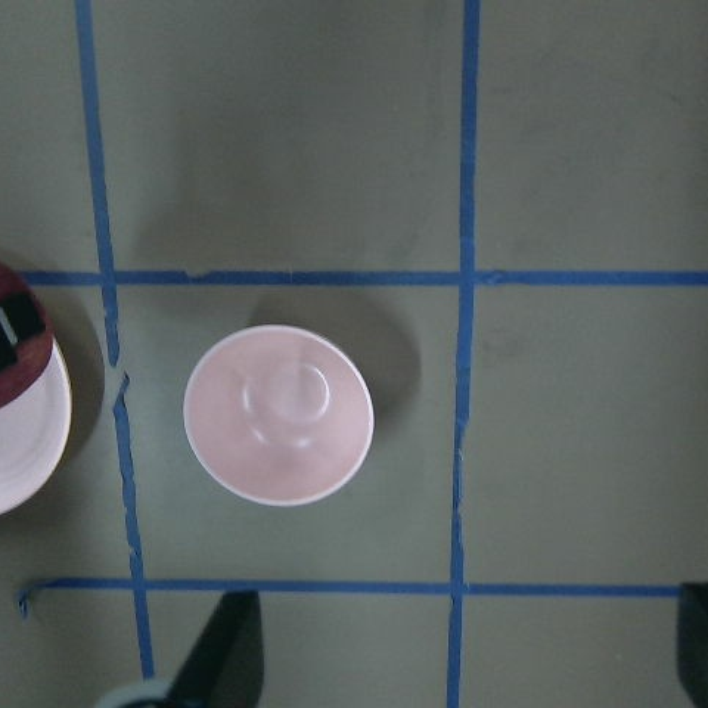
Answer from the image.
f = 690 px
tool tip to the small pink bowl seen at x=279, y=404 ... 34.5 cm.
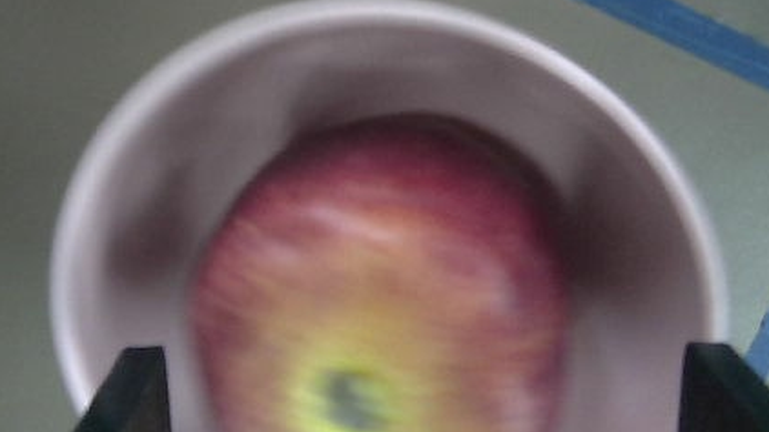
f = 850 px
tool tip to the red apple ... 1.6 cm.
